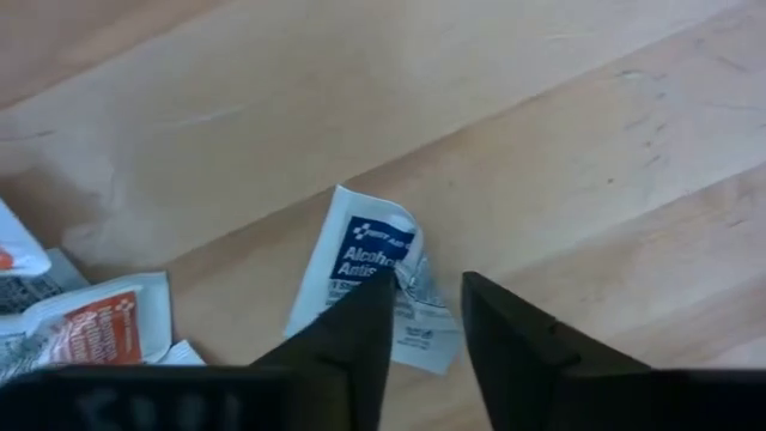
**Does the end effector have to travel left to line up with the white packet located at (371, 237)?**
yes

